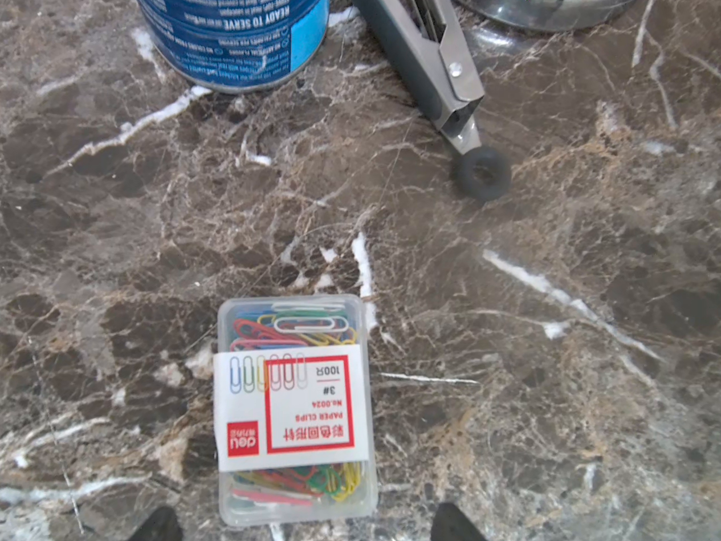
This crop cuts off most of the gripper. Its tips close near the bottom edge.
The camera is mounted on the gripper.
the can at (237, 25) left-right relation to gripper ... Left
the small black wheel from gripper fingertips ... 14.7 cm
TCP advance needed to reach the can at (237, 25) ... 10.4 cm
